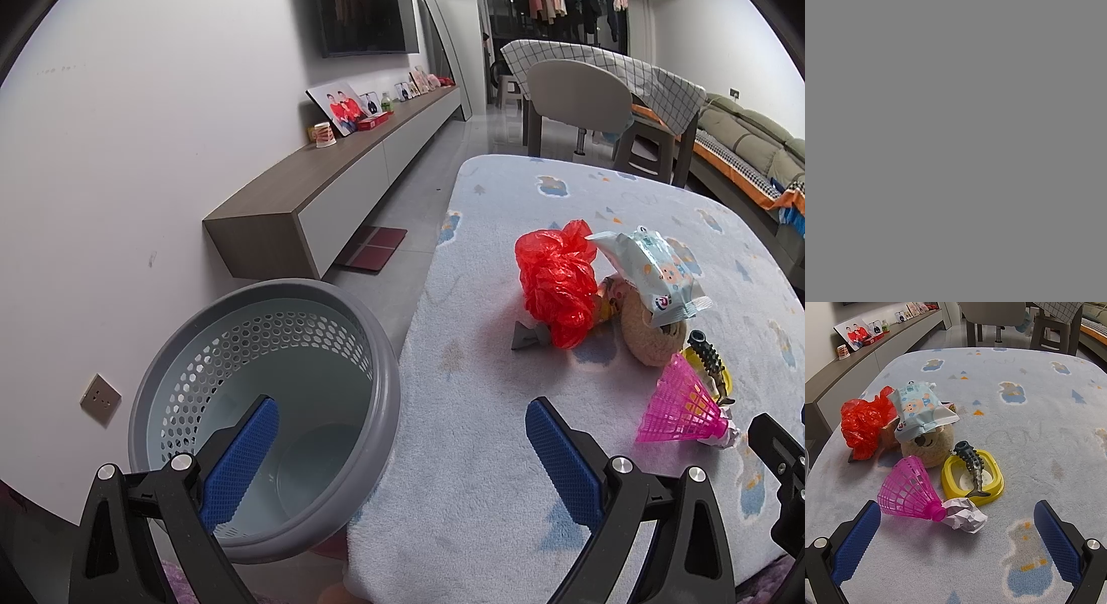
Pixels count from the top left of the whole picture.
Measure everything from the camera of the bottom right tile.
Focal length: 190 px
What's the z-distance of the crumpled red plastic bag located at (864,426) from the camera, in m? 0.225 metres
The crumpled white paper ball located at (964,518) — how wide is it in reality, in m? 0.040 metres
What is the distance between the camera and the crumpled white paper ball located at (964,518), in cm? 16.3 centimetres
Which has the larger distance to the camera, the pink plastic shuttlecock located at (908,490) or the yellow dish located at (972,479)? the yellow dish
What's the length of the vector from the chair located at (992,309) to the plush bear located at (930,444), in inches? 35.7 inches
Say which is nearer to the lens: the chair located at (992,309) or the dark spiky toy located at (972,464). the dark spiky toy
